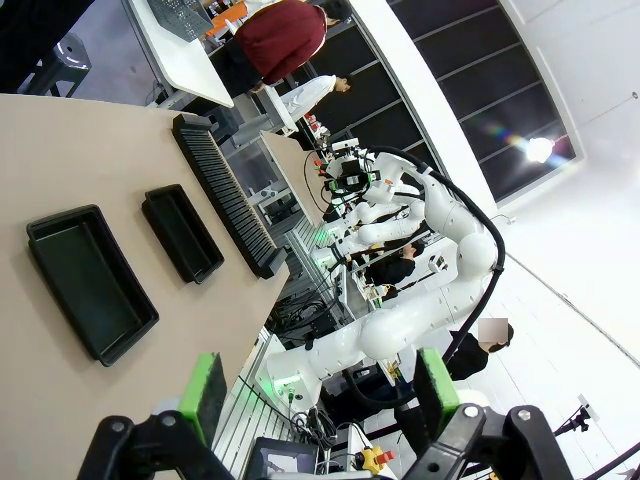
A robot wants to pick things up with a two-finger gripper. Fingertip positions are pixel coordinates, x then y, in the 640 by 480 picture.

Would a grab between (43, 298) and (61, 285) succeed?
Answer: Yes

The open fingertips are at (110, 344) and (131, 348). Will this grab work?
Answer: No

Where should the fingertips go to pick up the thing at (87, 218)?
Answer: [[114, 334], [128, 358]]

